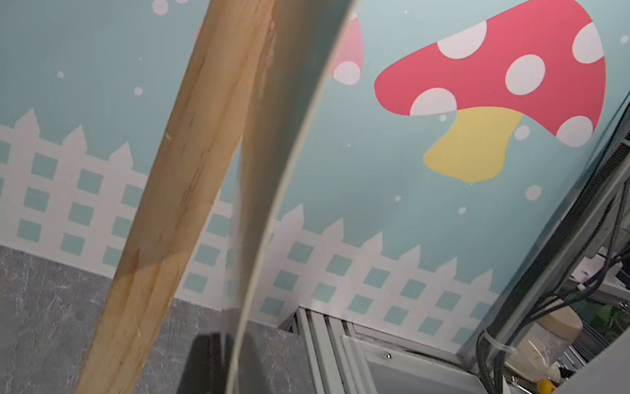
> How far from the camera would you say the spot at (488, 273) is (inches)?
Close to 28.6 inches.
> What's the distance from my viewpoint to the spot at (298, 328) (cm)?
Looks like 67.2 centimetres.
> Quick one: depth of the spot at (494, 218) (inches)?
Close to 26.6 inches.
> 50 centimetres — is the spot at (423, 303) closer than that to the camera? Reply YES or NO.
NO
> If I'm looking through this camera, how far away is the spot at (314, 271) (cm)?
The depth is 66.0 centimetres.
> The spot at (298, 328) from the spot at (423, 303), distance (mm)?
My estimate is 194 millimetres.
